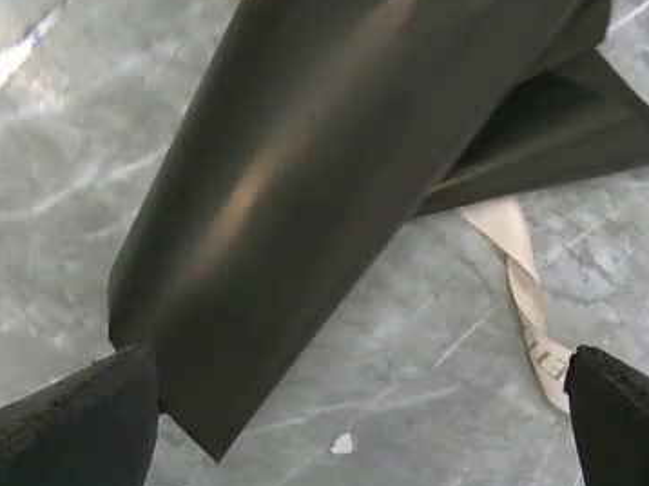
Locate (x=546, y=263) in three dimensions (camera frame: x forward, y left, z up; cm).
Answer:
(31.3, -10.0, -0.9)

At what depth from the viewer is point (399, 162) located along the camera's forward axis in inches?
8.62

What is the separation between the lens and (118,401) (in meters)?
0.13

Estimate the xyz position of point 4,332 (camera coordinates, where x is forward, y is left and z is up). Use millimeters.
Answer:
(238, 103, -29)

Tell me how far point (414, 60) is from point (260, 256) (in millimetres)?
74

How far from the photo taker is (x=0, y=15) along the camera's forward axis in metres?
0.24

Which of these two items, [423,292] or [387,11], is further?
[423,292]

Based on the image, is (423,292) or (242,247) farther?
(423,292)

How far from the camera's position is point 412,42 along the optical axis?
8.38 inches

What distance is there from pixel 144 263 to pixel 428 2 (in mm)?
114

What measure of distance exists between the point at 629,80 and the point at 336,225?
19.4 cm

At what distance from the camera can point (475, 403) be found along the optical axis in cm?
29.9

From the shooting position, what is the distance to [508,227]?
0.30 meters

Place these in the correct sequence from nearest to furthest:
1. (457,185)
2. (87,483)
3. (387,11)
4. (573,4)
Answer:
1. (87,483)
2. (387,11)
3. (573,4)
4. (457,185)

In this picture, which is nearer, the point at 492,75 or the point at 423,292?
the point at 492,75

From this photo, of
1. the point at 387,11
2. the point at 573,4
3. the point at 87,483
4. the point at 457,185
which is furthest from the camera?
the point at 457,185

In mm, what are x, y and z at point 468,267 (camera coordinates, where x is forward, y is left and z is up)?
(298, -61, -10)

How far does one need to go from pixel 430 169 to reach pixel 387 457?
0.13 metres

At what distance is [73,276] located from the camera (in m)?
0.24

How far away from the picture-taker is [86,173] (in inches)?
9.71

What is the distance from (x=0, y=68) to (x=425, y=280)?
0.17 m

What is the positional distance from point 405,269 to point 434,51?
10.0 cm

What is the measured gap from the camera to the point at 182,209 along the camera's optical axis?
0.695ft
